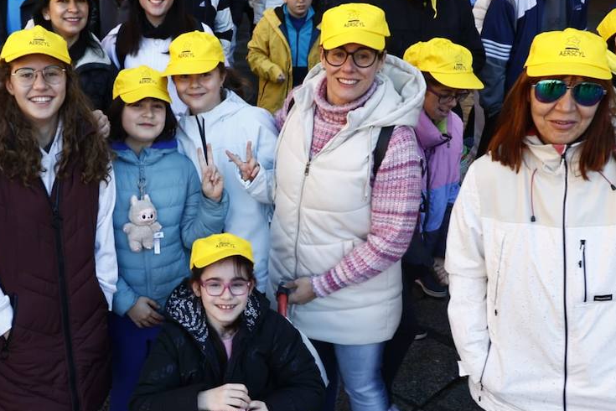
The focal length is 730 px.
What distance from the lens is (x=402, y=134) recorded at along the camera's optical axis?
111 inches

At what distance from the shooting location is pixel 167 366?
100 inches

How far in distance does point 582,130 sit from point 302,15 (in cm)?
350

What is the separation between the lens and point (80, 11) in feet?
13.6

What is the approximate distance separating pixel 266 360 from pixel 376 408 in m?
0.69

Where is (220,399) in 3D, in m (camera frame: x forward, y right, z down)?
(2.42, -0.30, 0.65)

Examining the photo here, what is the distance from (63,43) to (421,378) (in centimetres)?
264

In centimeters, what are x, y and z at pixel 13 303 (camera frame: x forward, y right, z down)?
(252, -106, 35)

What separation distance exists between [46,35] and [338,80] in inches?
43.5

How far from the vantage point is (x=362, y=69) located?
283 cm

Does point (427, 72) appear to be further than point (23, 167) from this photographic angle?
Yes

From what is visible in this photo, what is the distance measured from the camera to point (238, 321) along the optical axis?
265cm

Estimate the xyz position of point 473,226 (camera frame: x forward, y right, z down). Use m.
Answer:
(2.54, 0.55, 0.07)

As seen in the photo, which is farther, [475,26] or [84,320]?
[475,26]

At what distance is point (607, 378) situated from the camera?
245 centimetres

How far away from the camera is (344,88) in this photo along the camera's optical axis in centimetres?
286

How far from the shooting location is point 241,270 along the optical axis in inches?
102

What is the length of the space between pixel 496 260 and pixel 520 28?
3.14m

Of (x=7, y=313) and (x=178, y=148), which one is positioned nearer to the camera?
(x=7, y=313)

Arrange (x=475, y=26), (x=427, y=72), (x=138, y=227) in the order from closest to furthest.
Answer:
(x=138, y=227) → (x=427, y=72) → (x=475, y=26)

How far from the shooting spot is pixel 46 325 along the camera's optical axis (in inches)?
101

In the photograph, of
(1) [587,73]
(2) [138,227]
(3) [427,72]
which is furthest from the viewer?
(3) [427,72]

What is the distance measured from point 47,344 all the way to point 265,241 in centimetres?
103
